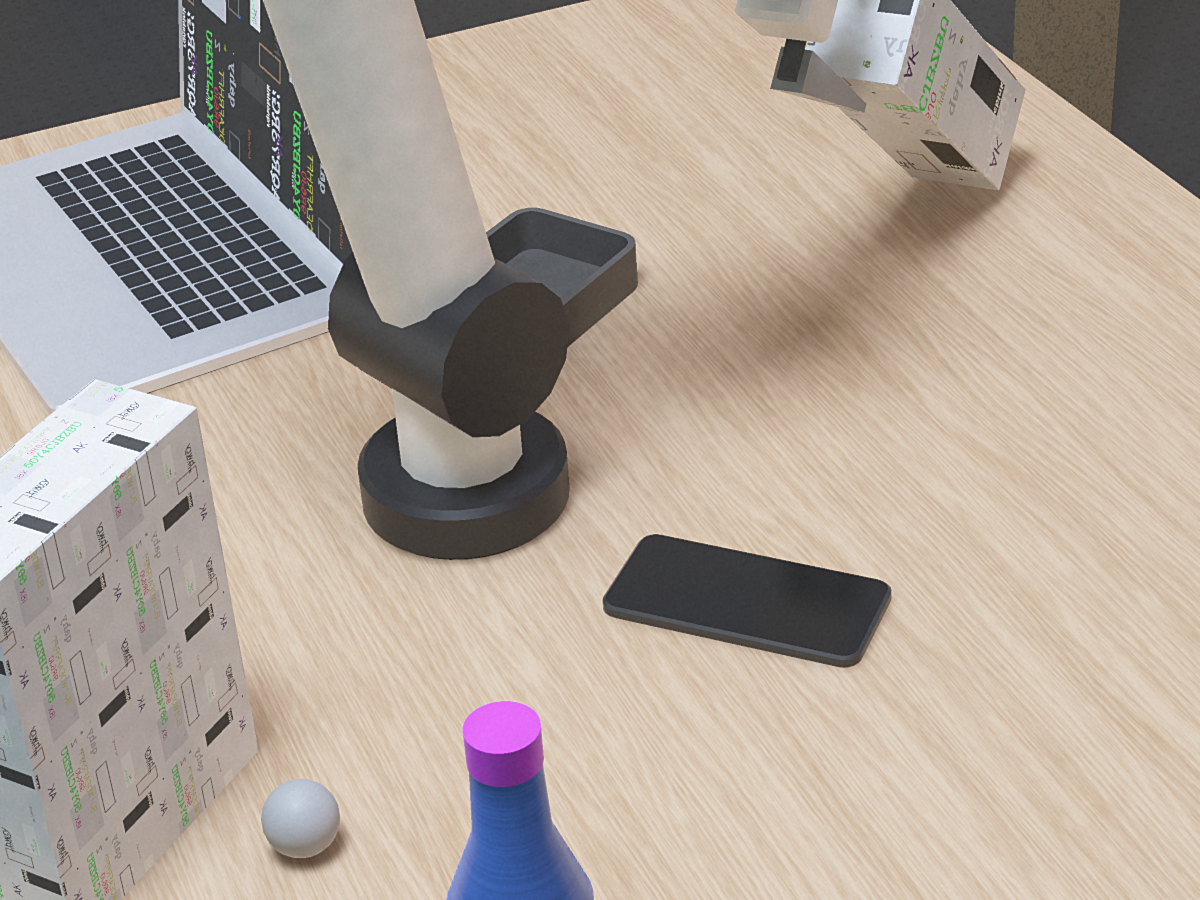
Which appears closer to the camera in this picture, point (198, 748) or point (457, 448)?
point (198, 748)

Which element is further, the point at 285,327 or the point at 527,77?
the point at 527,77

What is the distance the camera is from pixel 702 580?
136.4 cm

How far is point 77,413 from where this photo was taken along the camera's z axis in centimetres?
115.6

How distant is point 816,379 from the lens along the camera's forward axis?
153.6 cm

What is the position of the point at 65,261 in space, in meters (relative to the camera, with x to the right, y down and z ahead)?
(-0.365, -0.129, 1.683)

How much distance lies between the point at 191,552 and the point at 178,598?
2.3cm

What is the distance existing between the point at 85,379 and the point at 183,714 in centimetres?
41.1

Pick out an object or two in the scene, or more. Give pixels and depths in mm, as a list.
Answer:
- phone (749,600): 1348 mm
- ball (300,818): 1191 mm

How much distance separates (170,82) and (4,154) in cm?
213.7

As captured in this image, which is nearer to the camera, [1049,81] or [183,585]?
[183,585]

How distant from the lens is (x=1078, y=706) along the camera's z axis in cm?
127.5

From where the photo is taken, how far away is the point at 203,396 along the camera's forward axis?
1.559 meters

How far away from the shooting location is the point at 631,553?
1390 millimetres

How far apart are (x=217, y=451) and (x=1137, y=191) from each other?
2.172ft

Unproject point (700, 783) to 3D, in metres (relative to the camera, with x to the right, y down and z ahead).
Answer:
(0.051, 0.168, 1.243)

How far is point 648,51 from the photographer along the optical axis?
1925 mm

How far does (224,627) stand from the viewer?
4.012 feet
